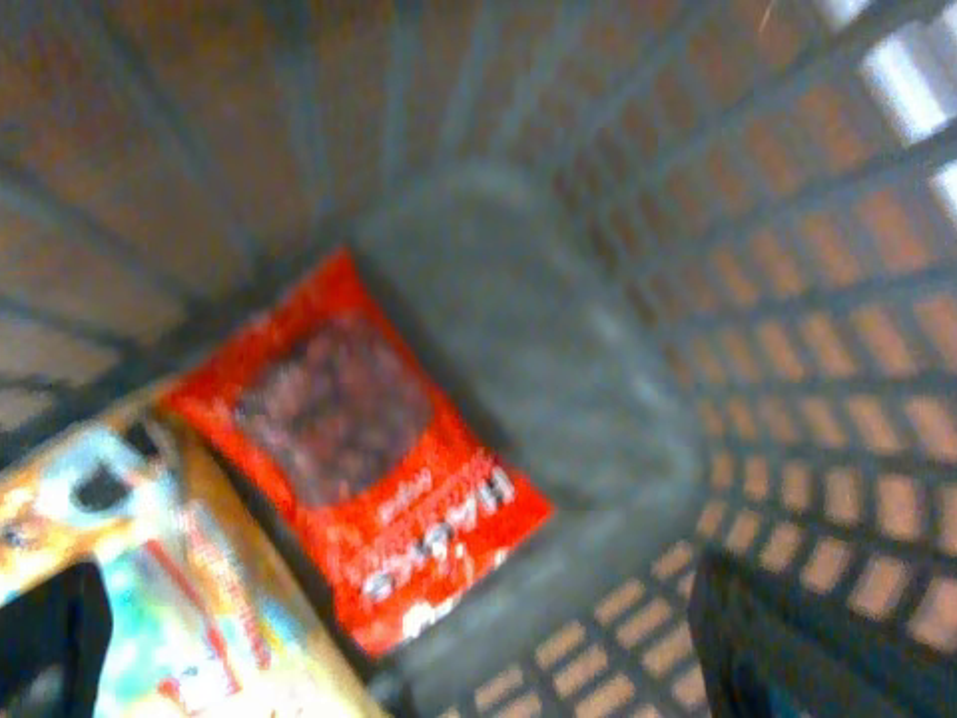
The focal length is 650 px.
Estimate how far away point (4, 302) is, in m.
0.188
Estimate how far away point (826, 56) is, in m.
0.163
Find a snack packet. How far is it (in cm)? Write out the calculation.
Position in the image: (312, 397)
Endpoints: (251, 323), (466, 588)
Size in the image = √((466 - 251)² + (588 - 323)²) = 341 px
Actual size ≈ 16.3 cm
Distance = focal length · actual size / size in the image = 650 · 16.3 / 341 = 31.1 cm
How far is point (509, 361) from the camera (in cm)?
33.6
